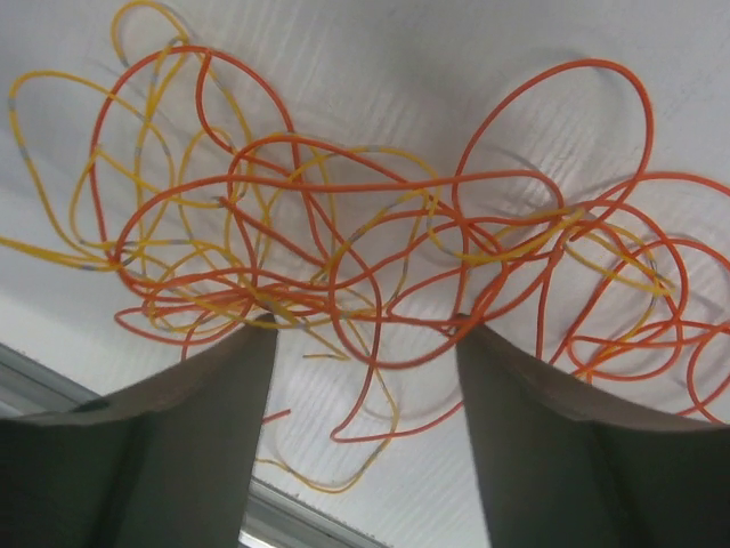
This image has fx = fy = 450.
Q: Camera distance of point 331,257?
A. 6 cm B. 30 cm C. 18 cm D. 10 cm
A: C
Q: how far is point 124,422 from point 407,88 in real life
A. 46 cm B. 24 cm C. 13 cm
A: C
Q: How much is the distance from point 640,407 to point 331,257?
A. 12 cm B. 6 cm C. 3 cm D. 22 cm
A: A
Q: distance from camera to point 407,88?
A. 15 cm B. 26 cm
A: A
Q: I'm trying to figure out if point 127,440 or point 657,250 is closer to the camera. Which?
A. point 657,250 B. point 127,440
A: B
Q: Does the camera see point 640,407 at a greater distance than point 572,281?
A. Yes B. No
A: B
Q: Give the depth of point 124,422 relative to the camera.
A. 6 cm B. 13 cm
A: A
